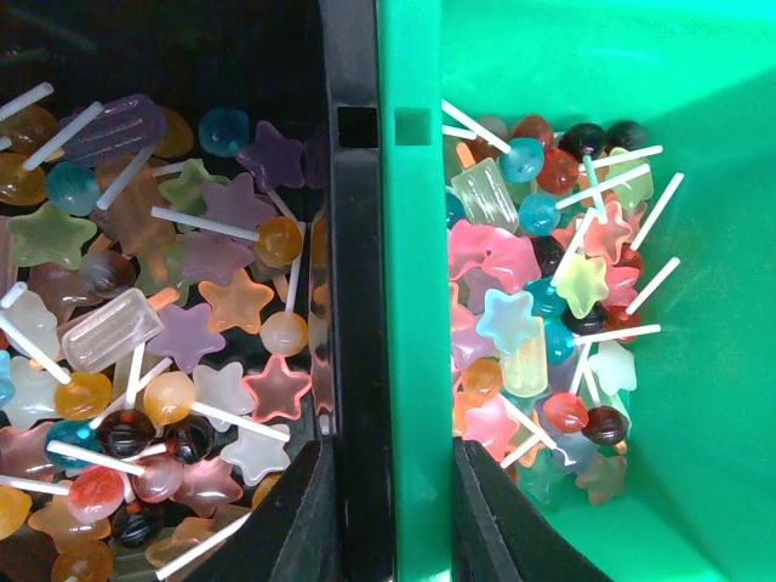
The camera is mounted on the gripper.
the green plastic bin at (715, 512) height off gripper centerline, wrist view: down by 6.0 cm
end effector lateral offset to the green plastic bin: right by 10.7 cm
the green plastic bin depth (from camera): 15.7 cm
